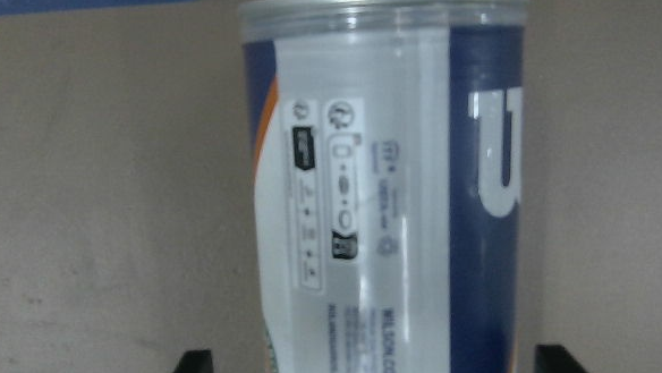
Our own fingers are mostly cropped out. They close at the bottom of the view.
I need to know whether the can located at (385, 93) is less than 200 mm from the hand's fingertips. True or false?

true

